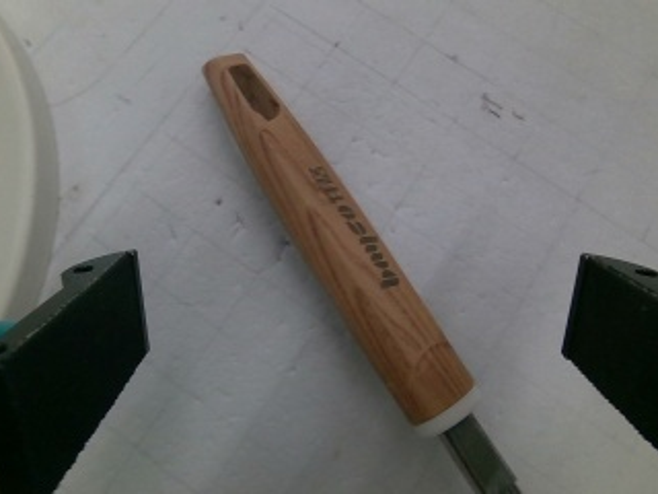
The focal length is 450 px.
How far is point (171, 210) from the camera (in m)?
0.138
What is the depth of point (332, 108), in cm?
14.8
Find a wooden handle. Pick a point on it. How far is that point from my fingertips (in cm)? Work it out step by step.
Where the fingertips would meet: pixel (348, 276), depth ~ 11.4 cm
Wooden handle: pixel (391, 322), depth ~ 11.1 cm
Ahead = object depth - fingertip depth = 11.1 - 11.4 = -0.3 cm
Right of the fingertips ~ 1.1 cm
Down from the fingertips ~ 1.1 cm
Straight-line distance = sqrt(ahead**2 + right**2 + down**2) = sqrt((-0.3)**2 + 1.1**2 + 1.1**2) = 1.6 cm
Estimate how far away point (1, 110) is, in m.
0.131
